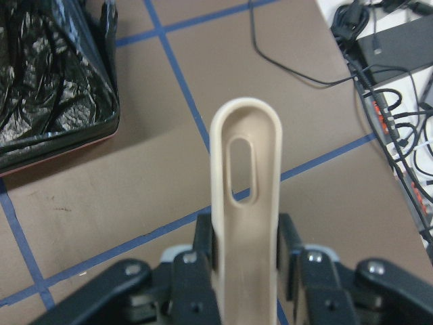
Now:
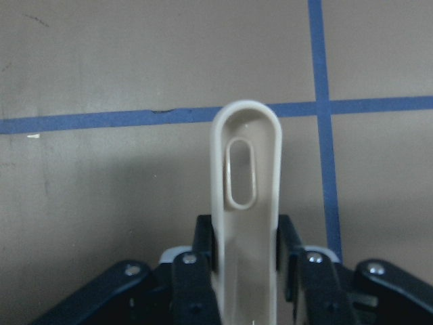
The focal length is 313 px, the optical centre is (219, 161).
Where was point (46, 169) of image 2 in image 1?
hidden
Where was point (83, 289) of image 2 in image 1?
on the gripper
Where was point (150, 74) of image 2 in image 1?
[127, 238]
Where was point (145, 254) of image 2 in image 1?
out of view
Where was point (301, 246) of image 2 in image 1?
on the gripper
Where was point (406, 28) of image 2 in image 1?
hidden
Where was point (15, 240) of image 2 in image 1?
out of view
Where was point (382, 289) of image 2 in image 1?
on the gripper
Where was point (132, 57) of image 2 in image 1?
[113, 233]
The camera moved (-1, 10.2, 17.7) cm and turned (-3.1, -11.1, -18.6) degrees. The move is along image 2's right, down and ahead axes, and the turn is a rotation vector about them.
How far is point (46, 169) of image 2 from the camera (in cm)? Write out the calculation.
Match in image 1: hidden, so can't triangulate
Estimated depth ~ 20.4 cm
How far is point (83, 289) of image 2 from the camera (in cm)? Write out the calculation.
Match in image 1: it moves with the camera, so can't triangulate
Estimated depth ~ 9.2 cm
